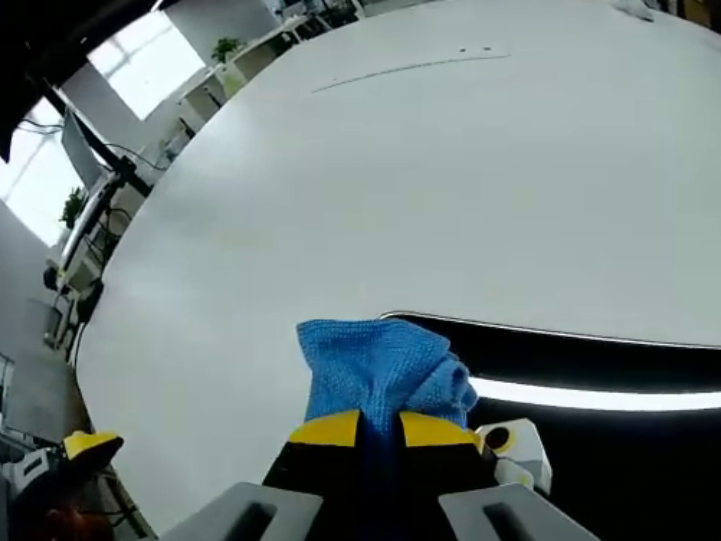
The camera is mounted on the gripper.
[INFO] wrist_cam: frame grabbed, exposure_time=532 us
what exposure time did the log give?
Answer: The log gives an exposure time of 532 us.
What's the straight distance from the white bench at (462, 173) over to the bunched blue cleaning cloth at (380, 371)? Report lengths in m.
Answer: 0.151 m
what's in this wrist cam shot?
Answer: A gripper with yellow-tipped fingers holds a blue cloth over a big white table, next to a glossy black object, with windows and plants in the background.
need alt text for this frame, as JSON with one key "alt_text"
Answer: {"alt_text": "Wrist camera view of a yellow-tipped gripper holding a blue cloth above a white table beside a shiny black object"}
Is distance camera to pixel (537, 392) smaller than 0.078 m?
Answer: no
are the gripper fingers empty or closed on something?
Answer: closed on a blue cloth
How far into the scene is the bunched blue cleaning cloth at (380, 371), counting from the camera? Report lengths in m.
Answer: 0.105 m
